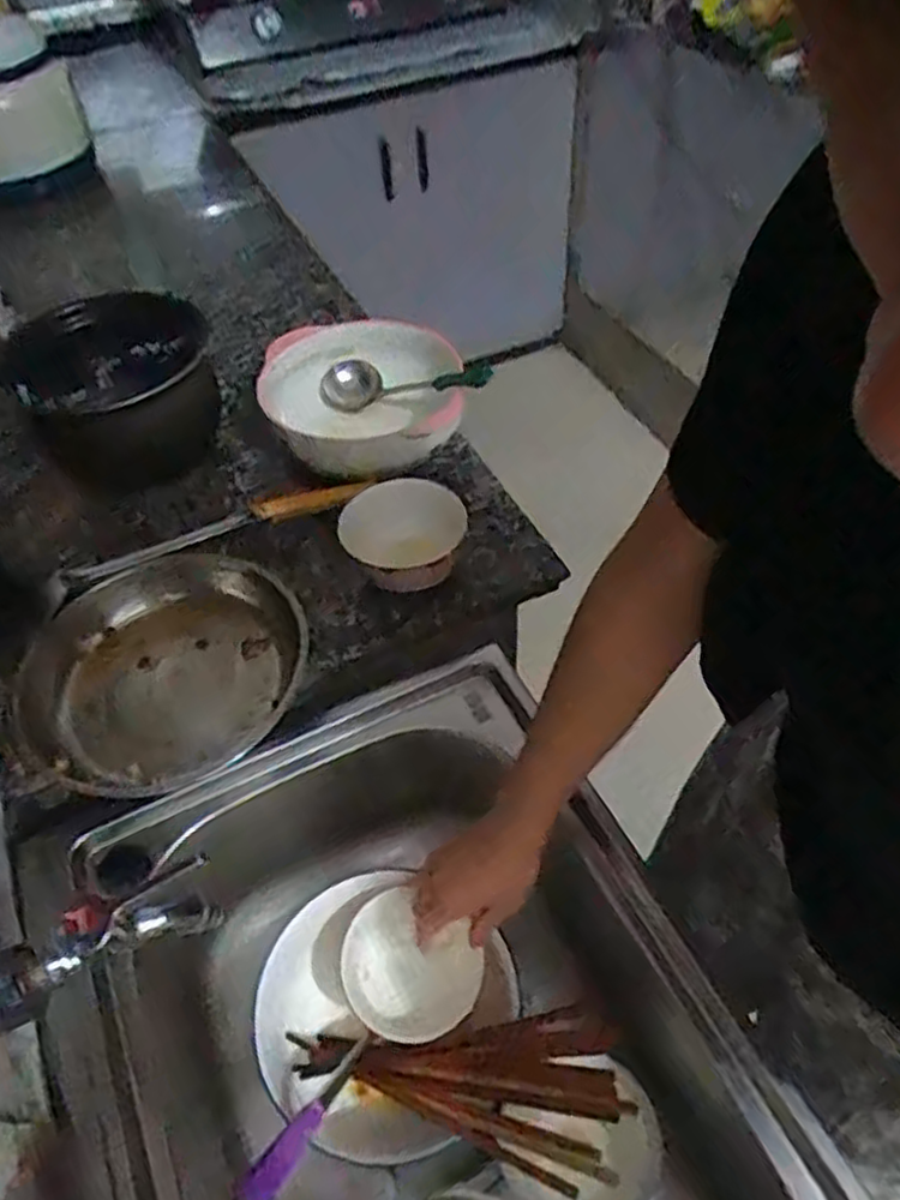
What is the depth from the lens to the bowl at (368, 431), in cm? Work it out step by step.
Opposite edges: (256, 398), (465, 398)
Actual size parallel to the image plane ~ 21.5 cm
Apparent size = 465 - 256 = 209 px
Focal length ~ 820 px
Depth = focal length * actual size / apparent size = 820 * 21.5 / 209 = 84.4 cm
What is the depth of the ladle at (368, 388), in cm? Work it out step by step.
Opposite edges: (319, 385), (486, 384)
Actual size parallel to the image plane ~ 17.1 cm
Apparent size = sqrt((486 - 319)**2 + (385 - 384)**2) = 167 px
Depth = focal length * actual size / apparent size = 820 * 17.1 / 167 = 84.0 cm
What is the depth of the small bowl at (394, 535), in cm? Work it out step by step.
Opposite edges: (336, 532), (467, 532)
Actual size parallel to the image plane ~ 11.4 cm
Apparent size = 467 - 336 = 131 px
Depth = focal length * actual size / apparent size = 820 * 11.4 / 131 = 71.4 cm
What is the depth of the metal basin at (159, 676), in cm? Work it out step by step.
Opposite edges: (14, 676), (302, 676)
Actual size parallel to the image plane ~ 23.1 cm
Apparent size = 302 - 14 = 288 px
Depth = focal length * actual size / apparent size = 820 * 23.1 / 288 = 65.8 cm
